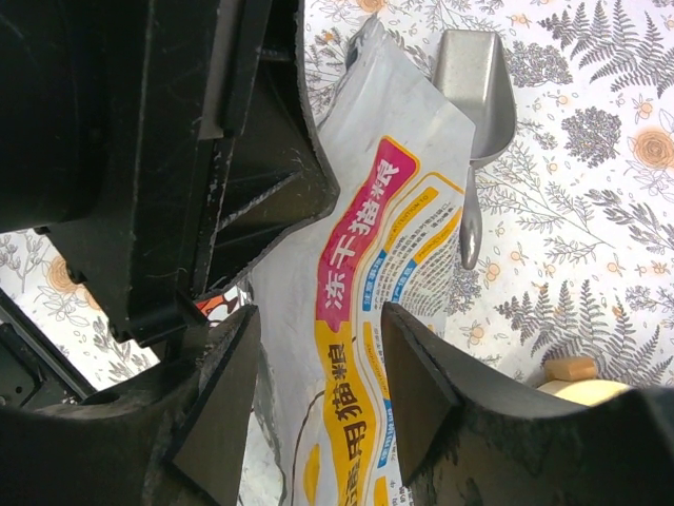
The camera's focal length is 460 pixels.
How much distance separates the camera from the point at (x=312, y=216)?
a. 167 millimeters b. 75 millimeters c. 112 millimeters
a.
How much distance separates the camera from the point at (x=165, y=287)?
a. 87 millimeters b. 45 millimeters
a.
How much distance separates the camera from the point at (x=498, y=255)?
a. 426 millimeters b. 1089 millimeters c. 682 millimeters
a.
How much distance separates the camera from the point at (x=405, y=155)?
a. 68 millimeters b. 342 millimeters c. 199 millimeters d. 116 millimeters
c.
